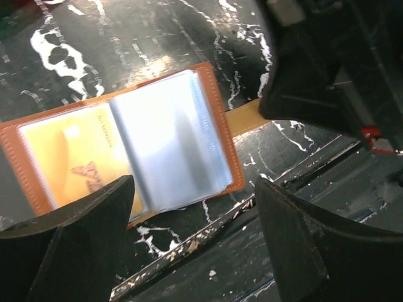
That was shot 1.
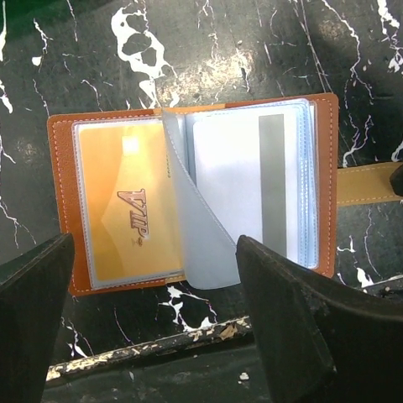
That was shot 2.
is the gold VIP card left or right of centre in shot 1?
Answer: left
